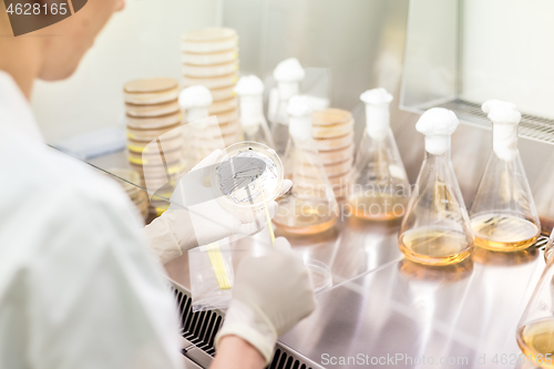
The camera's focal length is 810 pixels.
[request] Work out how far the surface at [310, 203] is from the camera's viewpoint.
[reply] 50.5 in
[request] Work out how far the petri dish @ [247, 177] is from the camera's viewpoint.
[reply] 40.7 in
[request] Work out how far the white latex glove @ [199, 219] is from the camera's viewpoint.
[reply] 37.4 in
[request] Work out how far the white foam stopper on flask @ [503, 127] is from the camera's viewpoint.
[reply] 44.6 in
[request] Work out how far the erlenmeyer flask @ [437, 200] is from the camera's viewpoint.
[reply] 46.3 in
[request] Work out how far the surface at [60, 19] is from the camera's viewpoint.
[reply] 36.1 in
